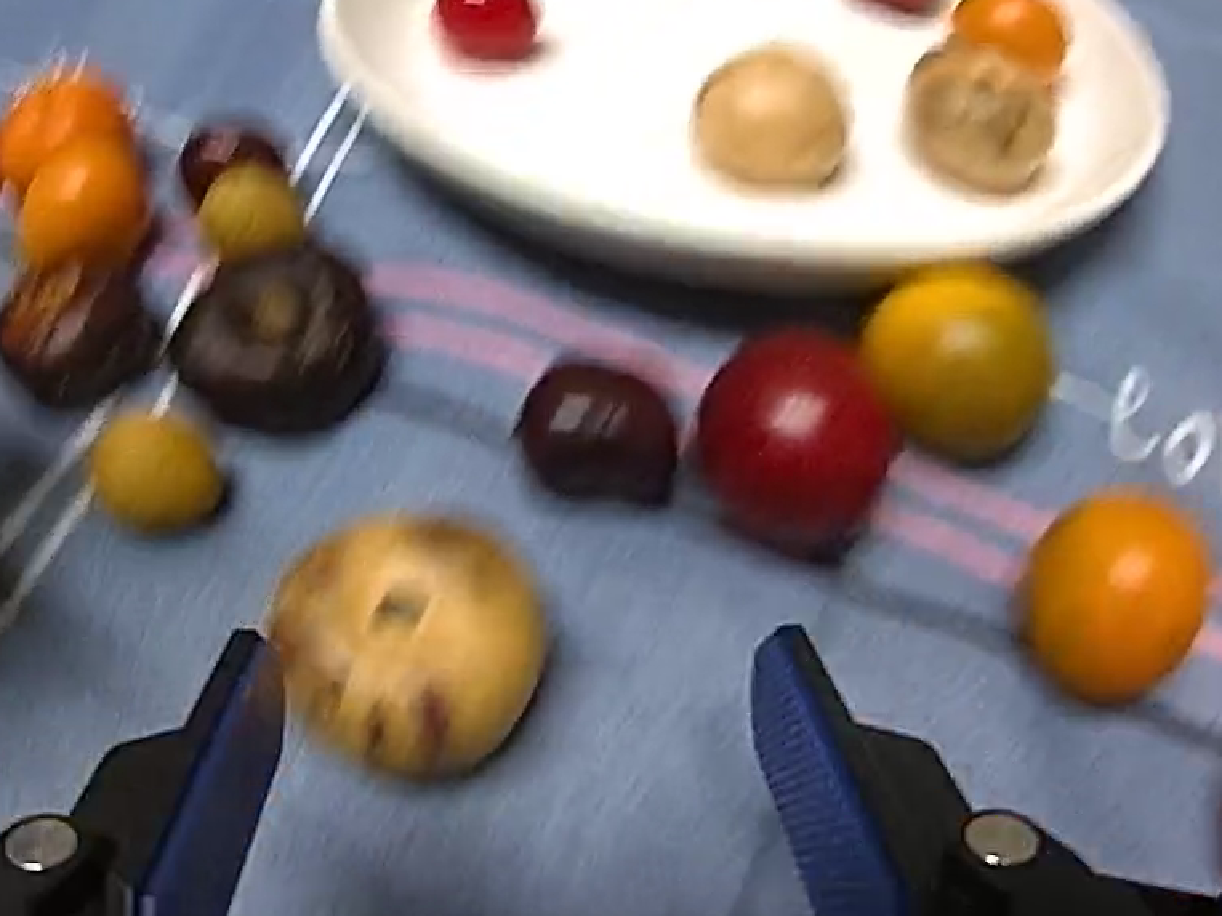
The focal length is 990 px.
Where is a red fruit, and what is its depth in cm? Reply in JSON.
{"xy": [798, 442], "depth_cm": 16.7}
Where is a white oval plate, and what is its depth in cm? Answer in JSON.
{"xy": [577, 138], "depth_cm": 26.8}
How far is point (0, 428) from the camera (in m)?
0.21
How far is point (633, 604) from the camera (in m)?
0.18
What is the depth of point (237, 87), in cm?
30.0
